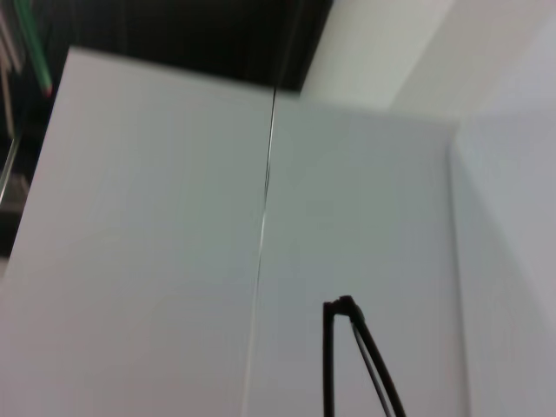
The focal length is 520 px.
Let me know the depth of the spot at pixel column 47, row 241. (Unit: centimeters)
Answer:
About 91.7 centimeters.
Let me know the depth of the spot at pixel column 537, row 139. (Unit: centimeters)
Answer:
About 87.7 centimeters.
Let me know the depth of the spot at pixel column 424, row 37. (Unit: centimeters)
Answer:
About 126.9 centimeters.
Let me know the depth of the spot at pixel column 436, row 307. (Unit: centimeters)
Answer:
About 102.9 centimeters.
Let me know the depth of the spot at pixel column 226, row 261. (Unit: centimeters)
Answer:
About 97.5 centimeters.
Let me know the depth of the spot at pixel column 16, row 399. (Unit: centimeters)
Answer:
About 79.7 centimeters.
